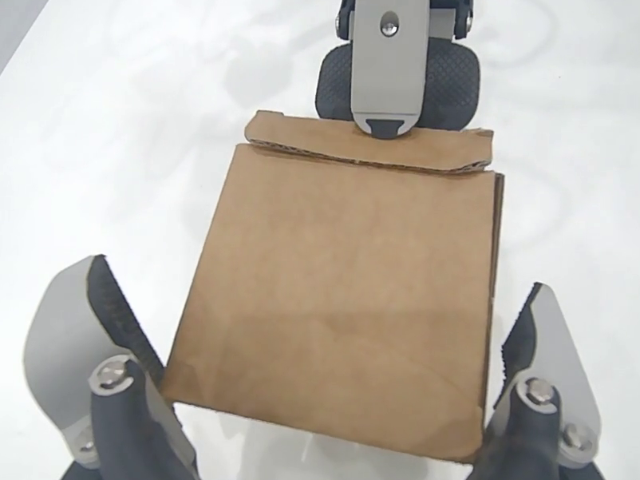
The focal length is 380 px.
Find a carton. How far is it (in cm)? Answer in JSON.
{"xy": [341, 224], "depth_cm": 10.8}
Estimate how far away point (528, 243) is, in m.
0.18
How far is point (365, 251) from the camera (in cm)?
10.5
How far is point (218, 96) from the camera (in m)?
0.24
